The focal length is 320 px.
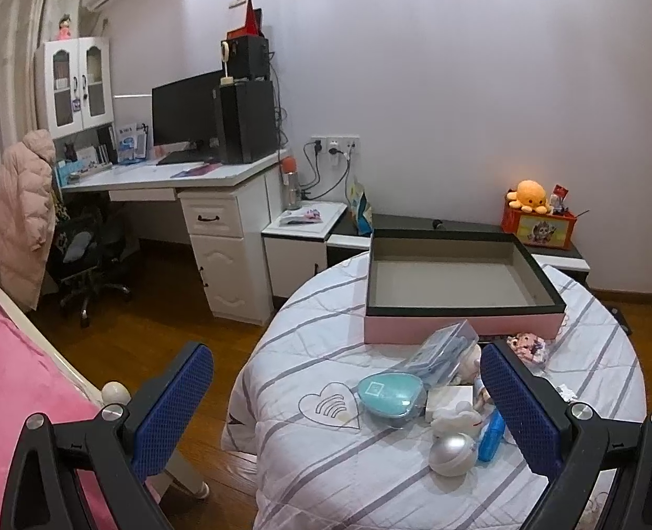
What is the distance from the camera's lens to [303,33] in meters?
1.268

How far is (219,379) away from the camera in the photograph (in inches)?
48.55

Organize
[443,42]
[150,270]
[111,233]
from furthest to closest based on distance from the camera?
1. [150,270]
2. [111,233]
3. [443,42]

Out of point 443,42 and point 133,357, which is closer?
point 443,42

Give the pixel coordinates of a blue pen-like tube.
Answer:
(490,434)

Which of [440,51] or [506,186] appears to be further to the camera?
[506,186]

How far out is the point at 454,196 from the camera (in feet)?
4.768

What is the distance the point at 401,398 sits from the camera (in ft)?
0.979

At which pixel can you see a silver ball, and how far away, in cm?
(450, 453), 23.0 cm

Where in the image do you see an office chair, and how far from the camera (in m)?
[85, 256], 1.442 m

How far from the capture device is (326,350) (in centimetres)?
40.3

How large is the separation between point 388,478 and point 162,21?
233.7 centimetres

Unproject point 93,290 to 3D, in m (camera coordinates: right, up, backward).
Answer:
(-1.475, -0.181, -1.652)

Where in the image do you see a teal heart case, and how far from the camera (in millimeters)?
(391,395), 303 millimeters

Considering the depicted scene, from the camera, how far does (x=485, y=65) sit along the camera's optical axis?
3.624 feet

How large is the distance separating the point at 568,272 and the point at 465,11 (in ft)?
4.049

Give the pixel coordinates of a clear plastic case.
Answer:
(443, 351)

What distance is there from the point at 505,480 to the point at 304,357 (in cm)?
27.4

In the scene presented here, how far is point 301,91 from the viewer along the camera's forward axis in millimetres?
1423

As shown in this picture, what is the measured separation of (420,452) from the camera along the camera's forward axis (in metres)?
0.267

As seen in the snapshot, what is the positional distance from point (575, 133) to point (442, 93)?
68.9 cm

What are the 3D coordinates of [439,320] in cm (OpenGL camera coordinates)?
(14.0, -7.0, -38.0)

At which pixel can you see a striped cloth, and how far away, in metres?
[351,491], 0.240 metres
